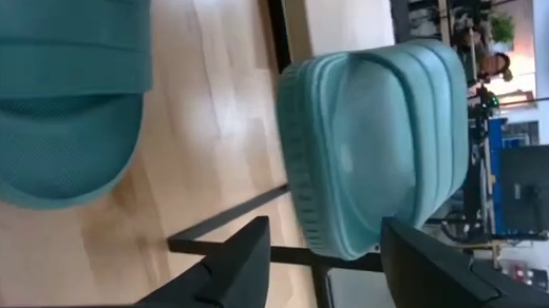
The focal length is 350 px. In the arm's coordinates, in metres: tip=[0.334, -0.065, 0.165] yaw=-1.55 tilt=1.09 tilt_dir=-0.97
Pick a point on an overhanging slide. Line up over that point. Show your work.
Overhanging slide: pixel (378, 142)
Spot straight below the gripper: (71, 224)
Error right in the image ≈ 0.032 m
Error up in the image ≈ 0.034 m
Image right, in the arm's axes = (cos(yaw), sin(yaw)) = (cos(-1.55), sin(-1.55)) = (0.021, -1.000)
Image up, in the arm's axes = (-sin(yaw), cos(yaw)) = (1.000, 0.021)
Move = error right * image right + error up * image up = 0.032 * (0.021, -1.000) + 0.034 * (1.000, 0.021) = (0.035, -0.031) m
New position = tip + move = (0.334, -0.065) + (0.035, -0.031) = (0.369, -0.096) m
Distance to move = sqrt(0.035^2 + (-0.031)^2) = 0.047 m
Already lined up (within 0.02 m)? 0.047 >= 0.02, so no
